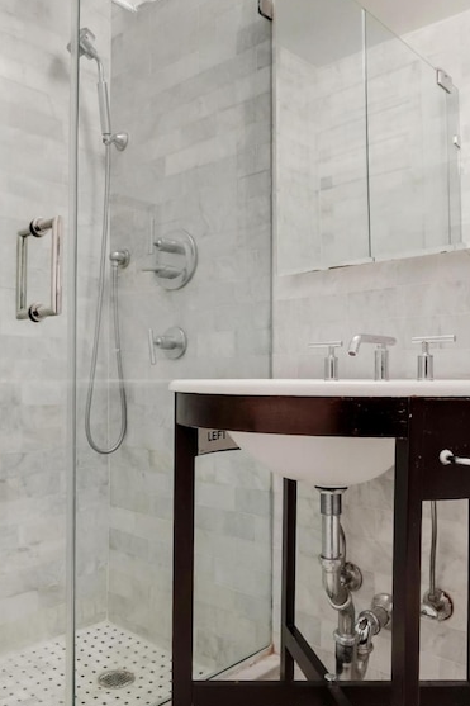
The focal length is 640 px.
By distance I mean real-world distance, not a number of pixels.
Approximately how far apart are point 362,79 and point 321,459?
102 centimetres

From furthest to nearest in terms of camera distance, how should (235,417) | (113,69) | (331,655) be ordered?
(331,655)
(113,69)
(235,417)

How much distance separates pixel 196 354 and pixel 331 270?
413mm

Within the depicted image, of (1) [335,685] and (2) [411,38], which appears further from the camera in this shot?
(2) [411,38]

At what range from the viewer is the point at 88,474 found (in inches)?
53.6

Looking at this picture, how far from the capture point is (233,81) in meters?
1.75

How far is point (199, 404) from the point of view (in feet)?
3.87

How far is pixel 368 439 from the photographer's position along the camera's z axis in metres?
1.10

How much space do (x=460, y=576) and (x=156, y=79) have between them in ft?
4.44

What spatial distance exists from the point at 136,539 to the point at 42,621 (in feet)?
1.20

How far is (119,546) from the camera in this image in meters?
1.44

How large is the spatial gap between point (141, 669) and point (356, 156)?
1.36 m

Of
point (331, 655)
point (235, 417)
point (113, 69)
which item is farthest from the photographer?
point (331, 655)

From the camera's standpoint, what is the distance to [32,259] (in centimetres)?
161

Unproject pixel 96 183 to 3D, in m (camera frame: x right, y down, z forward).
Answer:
(-0.31, -0.38, 1.40)

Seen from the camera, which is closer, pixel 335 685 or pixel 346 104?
pixel 335 685

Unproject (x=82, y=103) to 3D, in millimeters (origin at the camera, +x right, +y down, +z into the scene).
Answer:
(-335, -546, 1385)

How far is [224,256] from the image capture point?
170cm

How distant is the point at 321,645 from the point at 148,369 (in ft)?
2.89

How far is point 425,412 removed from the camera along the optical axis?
1.00 metres

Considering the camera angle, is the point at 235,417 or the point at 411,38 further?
the point at 411,38

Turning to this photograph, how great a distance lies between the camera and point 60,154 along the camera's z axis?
1.48 m

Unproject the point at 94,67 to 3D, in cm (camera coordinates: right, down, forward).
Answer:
(-31, -63, 141)
